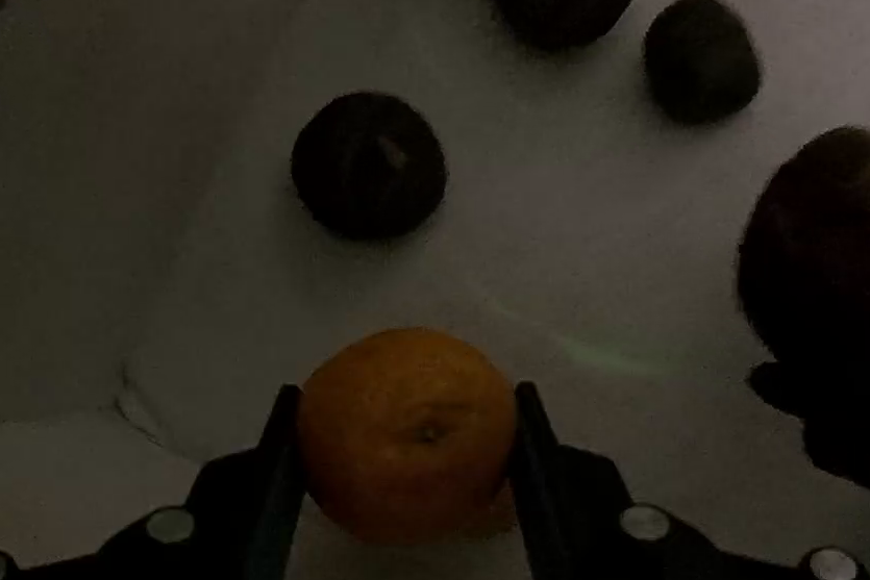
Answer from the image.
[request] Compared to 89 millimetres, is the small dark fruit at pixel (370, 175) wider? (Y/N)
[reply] N.
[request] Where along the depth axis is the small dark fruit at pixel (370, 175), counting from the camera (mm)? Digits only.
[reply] 163
